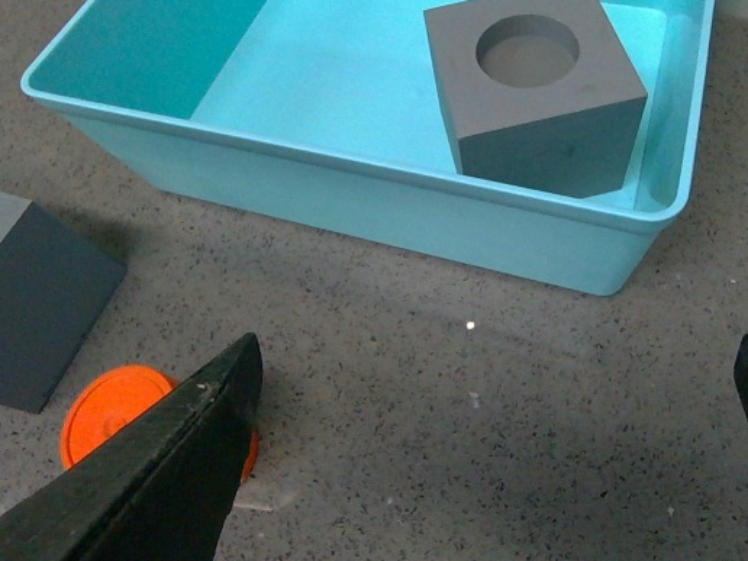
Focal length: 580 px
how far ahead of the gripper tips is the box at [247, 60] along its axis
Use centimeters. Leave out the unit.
34.4
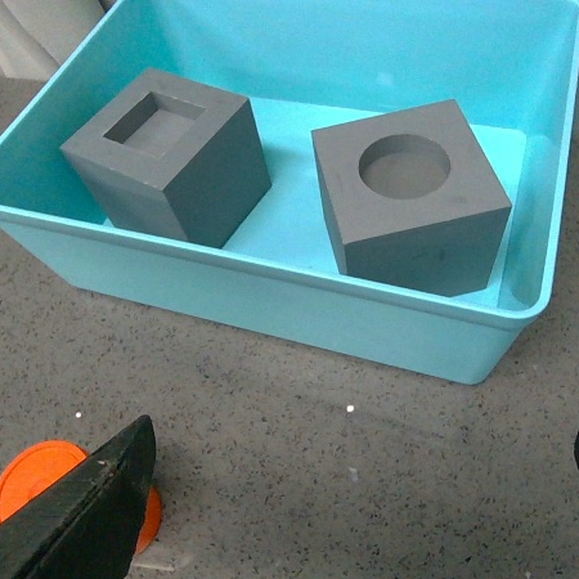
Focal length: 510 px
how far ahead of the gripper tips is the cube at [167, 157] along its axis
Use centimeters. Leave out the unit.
23.9
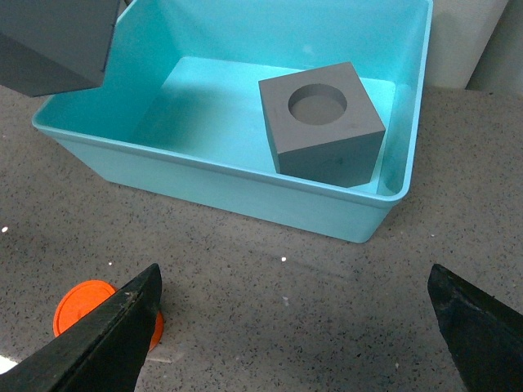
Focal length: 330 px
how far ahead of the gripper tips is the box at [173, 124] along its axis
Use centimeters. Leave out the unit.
31.9
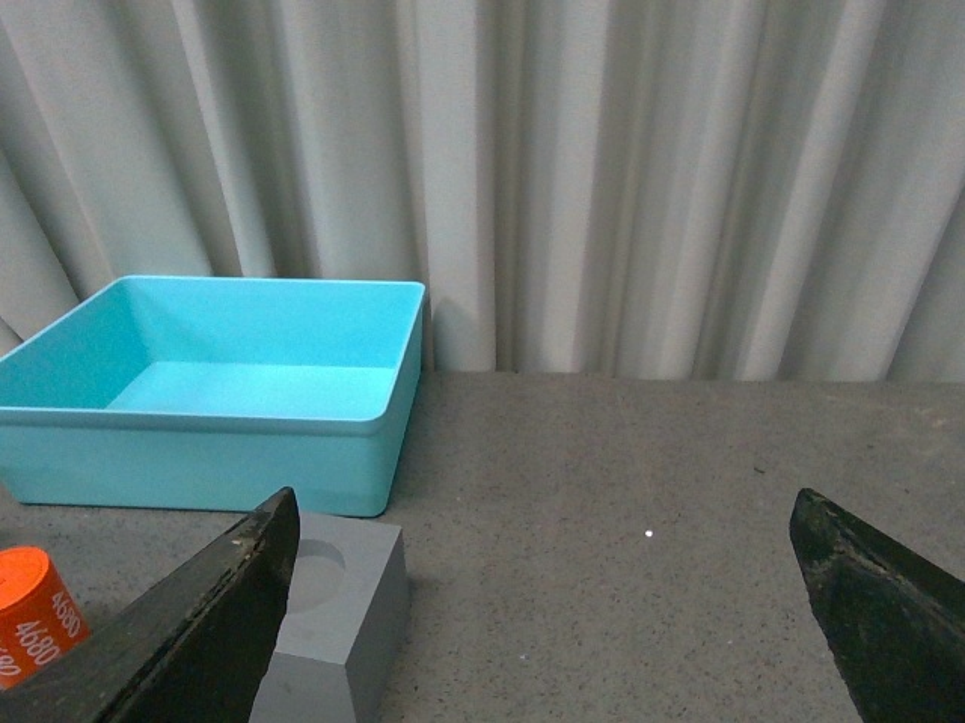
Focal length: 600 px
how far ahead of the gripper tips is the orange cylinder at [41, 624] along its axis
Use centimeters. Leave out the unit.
12.5
